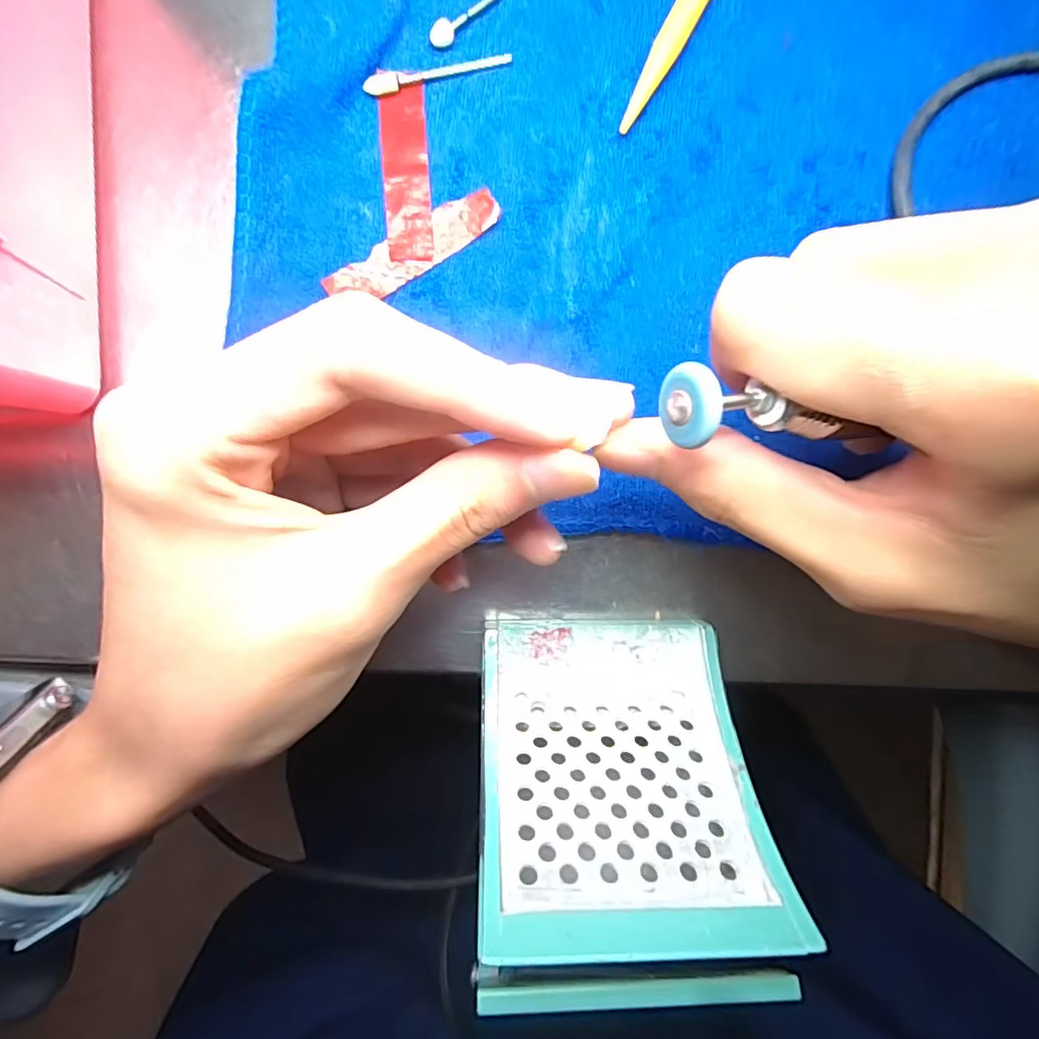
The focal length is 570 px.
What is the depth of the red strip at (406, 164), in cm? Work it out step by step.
Edge pixels: (399, 89), (411, 261)
Actual size ≈ 5.3 cm
Size in the image = √((411 - 399)² + (261 - 89)²) = 172 px
Depth = focal length × actual size / size in the image = 570 × 5.3 / 172 = 17.6 cm
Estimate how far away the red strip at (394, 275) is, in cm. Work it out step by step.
Edge pixels: (328, 295), (490, 193)
Actual size ≈ 6.0 cm
Size in the image = √((490 - 328)² + (295 - 193)²) = 191 px
Depth = focal length × actual size / size in the image = 570 × 6.0 / 191 = 17.9 cm
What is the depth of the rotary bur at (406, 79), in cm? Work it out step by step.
Edge pixels: (364, 91), (510, 54)
Actual size ≈ 4.7 cm
Size in the image = √((510 - 364)² + (91 - 54)²) = 151 px
Depth = focal length × actual size / size in the image = 570 × 4.7 / 151 = 17.7 cm
